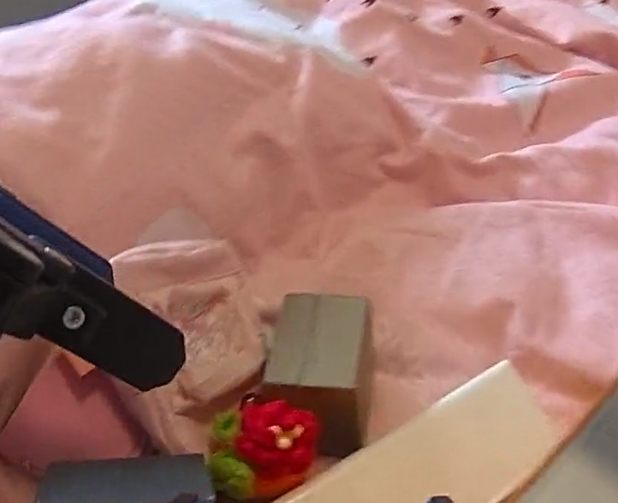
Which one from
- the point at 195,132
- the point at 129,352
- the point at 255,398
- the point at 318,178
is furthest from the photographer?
the point at 318,178

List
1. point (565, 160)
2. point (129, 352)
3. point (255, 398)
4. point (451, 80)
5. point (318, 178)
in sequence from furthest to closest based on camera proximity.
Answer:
point (451, 80) > point (565, 160) > point (318, 178) > point (255, 398) > point (129, 352)

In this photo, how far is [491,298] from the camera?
1.205 feet

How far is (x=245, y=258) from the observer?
1.244 feet

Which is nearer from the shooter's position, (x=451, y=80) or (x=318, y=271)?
(x=318, y=271)

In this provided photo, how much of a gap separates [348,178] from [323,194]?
2.6 cm

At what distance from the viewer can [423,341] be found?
35.3 cm

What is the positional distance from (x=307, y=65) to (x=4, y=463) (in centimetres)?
30.4

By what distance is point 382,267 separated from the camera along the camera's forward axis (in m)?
0.378

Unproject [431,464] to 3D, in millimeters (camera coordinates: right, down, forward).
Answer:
(58, 98, 285)

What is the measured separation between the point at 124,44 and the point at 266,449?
245mm

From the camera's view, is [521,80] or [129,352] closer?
[129,352]

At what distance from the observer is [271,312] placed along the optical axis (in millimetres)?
359

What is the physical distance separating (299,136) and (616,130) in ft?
0.953

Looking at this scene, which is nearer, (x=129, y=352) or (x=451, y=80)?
(x=129, y=352)

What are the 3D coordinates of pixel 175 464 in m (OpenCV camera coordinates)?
(-0.057, 0.088, 0.256)

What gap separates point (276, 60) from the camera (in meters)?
0.414

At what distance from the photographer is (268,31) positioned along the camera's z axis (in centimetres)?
43.3

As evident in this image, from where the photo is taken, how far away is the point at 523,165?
1.495 feet

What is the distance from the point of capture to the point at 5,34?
35.6 cm

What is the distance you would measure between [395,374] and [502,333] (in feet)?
0.231

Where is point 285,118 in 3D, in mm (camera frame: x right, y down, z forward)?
(-14, -83, 395)
